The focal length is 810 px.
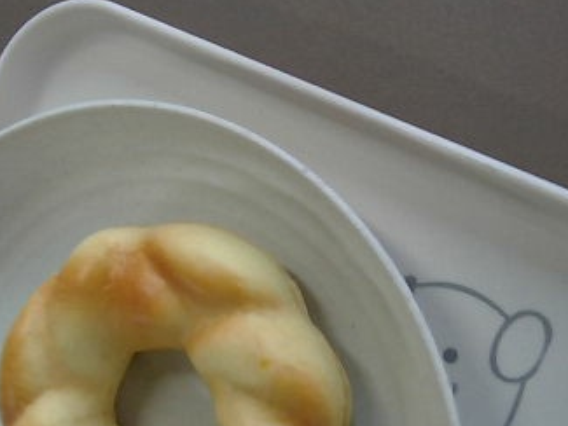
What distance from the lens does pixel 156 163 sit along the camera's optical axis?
23.0 cm

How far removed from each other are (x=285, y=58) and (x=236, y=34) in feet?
0.059

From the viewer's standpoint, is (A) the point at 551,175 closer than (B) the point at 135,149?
Yes

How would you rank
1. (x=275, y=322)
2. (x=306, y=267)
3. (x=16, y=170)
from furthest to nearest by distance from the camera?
1. (x=16, y=170)
2. (x=306, y=267)
3. (x=275, y=322)

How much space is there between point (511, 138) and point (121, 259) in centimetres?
10.2

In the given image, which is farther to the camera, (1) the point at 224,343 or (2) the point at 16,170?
(2) the point at 16,170

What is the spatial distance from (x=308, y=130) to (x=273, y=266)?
4.2 centimetres

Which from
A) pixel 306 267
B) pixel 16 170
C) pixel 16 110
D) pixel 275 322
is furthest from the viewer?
pixel 16 110

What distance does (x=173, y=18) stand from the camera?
0.242m

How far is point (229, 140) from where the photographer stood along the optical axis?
0.216m

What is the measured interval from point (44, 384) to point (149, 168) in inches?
2.61

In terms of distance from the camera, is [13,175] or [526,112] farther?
[13,175]

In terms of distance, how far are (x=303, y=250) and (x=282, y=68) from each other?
2.04 inches

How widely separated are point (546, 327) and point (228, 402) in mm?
78

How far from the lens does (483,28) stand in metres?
0.203

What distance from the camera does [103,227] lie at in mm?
240

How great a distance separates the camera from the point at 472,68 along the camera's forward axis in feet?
0.666

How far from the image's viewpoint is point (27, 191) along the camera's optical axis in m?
0.245

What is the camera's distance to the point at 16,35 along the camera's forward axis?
0.838 feet

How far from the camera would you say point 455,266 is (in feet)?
0.656

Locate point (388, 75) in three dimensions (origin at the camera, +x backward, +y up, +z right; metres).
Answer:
(-0.212, 0.036, 0.027)

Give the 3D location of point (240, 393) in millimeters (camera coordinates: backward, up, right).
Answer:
(-191, -43, -10)

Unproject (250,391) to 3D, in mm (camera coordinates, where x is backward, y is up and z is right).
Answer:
(-189, -42, -8)
